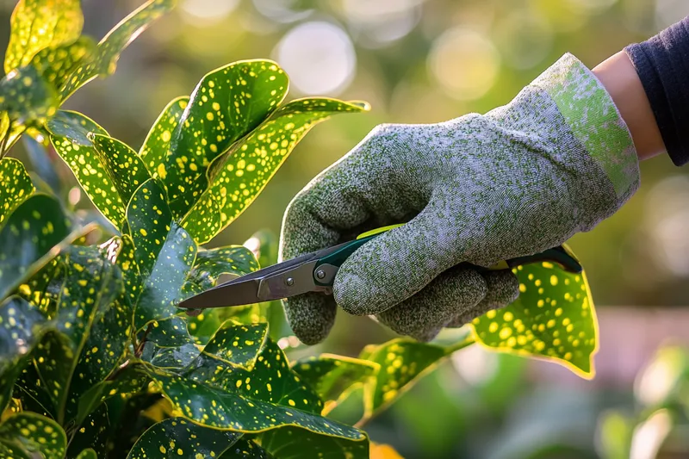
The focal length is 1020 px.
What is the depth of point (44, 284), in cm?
39.8
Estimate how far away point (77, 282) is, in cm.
38.3
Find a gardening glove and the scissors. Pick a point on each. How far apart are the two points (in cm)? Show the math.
Gardening glove: pixel (461, 204), depth ~ 49.7 cm
Scissors: pixel (325, 273), depth ~ 50.1 cm
Gap in the image plane ~ 7.4 cm
Depth gap = 50.1 - 49.7 = 0.4 cm
Total distance = sqrt(gap in the image plane**2 + depth gap**2) = sqrt(7.4**2 + 0.4**2) = 7.4 cm
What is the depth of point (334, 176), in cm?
51.7
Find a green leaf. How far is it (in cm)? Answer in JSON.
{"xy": [246, 393], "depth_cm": 43.9}
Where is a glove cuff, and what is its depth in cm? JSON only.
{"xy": [593, 120], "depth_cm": 50.5}
